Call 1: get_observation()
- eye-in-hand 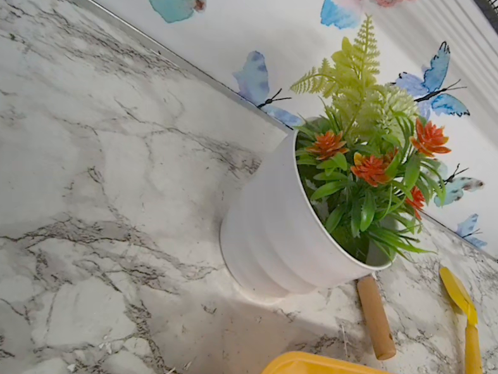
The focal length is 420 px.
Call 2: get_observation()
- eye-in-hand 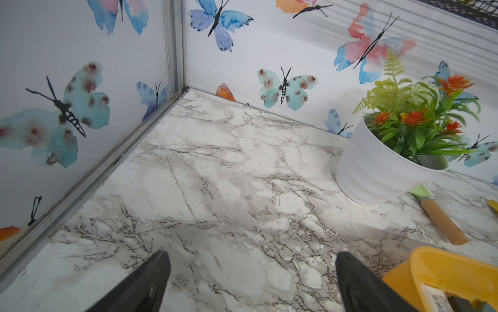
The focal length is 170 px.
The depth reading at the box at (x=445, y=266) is 22.1 cm.
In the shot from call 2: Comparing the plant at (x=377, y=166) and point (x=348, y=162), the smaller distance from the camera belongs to the plant at (x=377, y=166).
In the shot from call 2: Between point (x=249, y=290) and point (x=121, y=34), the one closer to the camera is point (x=249, y=290).
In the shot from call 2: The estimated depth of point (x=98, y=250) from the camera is 18.6 cm.
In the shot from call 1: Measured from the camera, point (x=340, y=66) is 38.8 cm away.
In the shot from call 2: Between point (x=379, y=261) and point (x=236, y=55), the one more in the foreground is point (x=379, y=261).
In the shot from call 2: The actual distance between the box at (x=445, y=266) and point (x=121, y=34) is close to 55.8 cm.
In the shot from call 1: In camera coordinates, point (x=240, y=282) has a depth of 37.9 cm.
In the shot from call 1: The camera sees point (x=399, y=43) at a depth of 48.4 cm.
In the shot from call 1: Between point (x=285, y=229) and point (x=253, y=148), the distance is 18.5 cm.
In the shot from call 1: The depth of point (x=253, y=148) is 48.4 cm.
